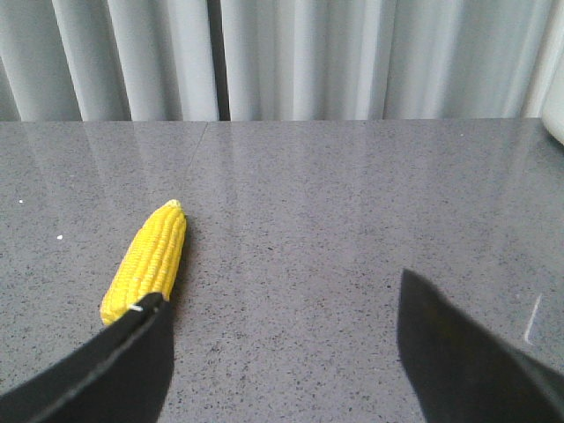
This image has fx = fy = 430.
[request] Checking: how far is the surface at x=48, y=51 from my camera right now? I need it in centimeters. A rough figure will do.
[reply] approximately 72 centimeters
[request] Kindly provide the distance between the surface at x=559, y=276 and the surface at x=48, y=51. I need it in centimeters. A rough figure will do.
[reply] approximately 78 centimeters
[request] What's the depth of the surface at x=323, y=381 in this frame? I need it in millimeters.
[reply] approximately 323 millimeters
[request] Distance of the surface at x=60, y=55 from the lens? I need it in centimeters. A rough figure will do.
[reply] approximately 73 centimeters
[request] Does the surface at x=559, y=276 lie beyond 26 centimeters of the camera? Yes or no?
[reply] yes
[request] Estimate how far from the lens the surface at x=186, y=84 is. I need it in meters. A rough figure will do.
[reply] approximately 0.73 meters
